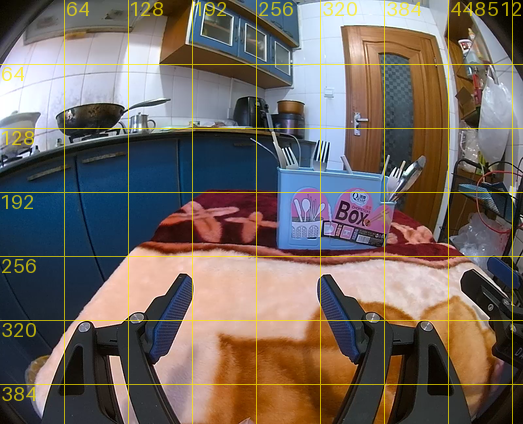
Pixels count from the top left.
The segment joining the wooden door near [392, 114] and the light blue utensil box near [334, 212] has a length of 1427 mm.
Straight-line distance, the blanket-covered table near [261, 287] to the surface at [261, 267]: 34 mm.
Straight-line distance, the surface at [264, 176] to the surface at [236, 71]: 865 mm.
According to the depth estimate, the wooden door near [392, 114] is 1066 mm from the camera.
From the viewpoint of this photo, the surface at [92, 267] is 494 mm away.
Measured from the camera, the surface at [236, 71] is 1170 mm away.
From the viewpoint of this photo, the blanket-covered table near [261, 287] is 200 mm away.
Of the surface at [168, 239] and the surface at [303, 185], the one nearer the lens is the surface at [303, 185].
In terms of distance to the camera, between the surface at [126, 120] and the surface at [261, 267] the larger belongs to the surface at [126, 120].
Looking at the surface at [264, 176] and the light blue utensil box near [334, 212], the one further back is the surface at [264, 176].
